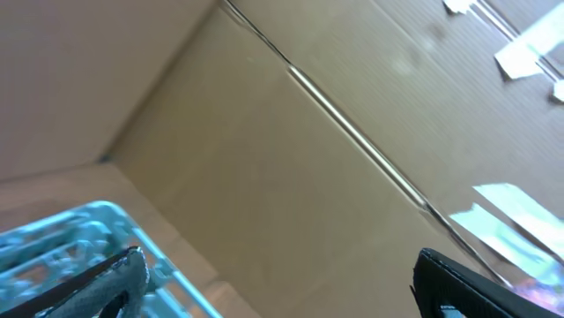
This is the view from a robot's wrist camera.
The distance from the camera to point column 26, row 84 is 14in.
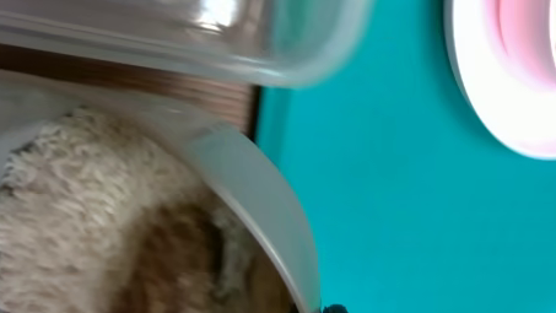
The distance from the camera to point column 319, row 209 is 9in.
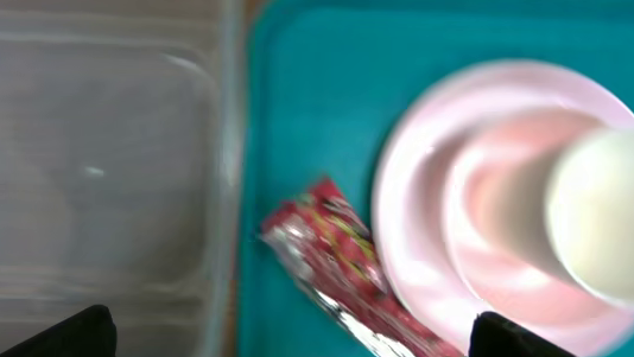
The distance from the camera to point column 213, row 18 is 10in.
